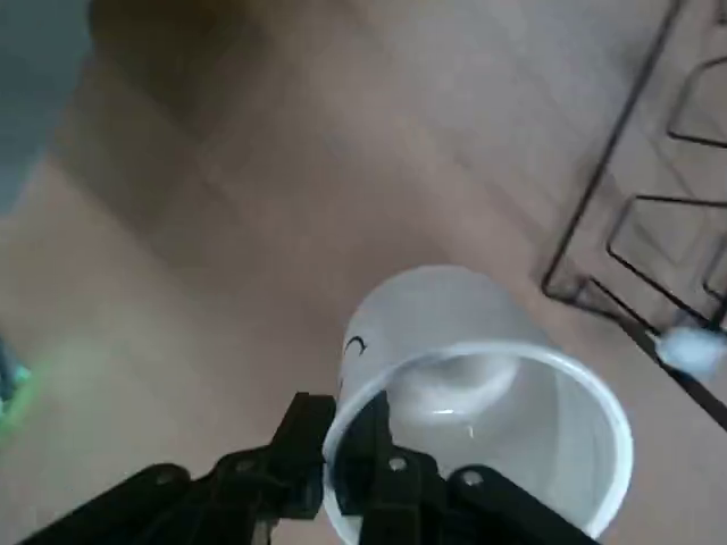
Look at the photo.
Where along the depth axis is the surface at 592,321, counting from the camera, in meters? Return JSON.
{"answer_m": 0.353}
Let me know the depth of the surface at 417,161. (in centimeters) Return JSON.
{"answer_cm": 33.7}
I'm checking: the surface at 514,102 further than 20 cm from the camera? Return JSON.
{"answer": true}
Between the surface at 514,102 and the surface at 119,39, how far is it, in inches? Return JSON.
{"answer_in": 12.2}
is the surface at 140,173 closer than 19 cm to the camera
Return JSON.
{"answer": false}
